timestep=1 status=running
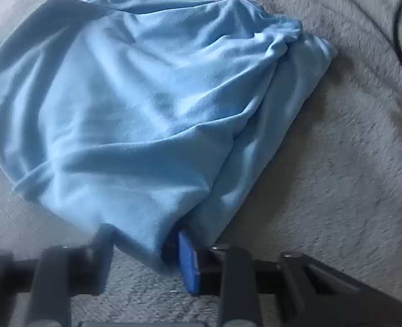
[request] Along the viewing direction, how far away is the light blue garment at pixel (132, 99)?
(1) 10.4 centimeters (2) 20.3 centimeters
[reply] 2
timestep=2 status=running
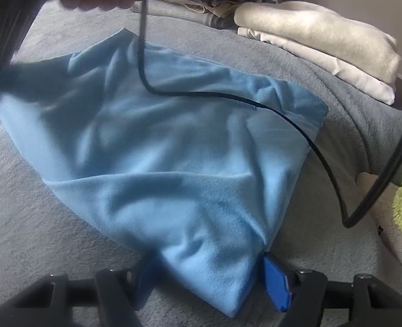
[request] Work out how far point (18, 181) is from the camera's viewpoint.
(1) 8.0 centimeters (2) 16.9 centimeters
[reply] 2
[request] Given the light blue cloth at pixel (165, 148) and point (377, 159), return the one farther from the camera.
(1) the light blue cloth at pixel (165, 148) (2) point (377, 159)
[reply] 2
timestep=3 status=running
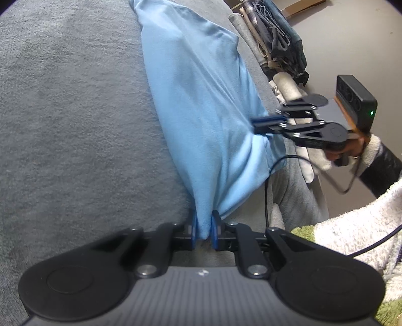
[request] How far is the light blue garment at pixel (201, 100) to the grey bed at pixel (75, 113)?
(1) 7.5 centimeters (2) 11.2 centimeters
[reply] 2
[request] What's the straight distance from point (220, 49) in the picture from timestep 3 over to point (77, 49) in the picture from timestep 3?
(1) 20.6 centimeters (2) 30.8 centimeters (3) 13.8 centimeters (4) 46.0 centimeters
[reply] 1
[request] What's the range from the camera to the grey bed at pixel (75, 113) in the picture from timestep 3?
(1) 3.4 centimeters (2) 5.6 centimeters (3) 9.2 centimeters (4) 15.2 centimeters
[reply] 3
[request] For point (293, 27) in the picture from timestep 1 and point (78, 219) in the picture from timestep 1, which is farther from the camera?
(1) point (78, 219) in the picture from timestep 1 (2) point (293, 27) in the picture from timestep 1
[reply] 2
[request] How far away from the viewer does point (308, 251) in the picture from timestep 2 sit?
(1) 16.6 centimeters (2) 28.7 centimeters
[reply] 1
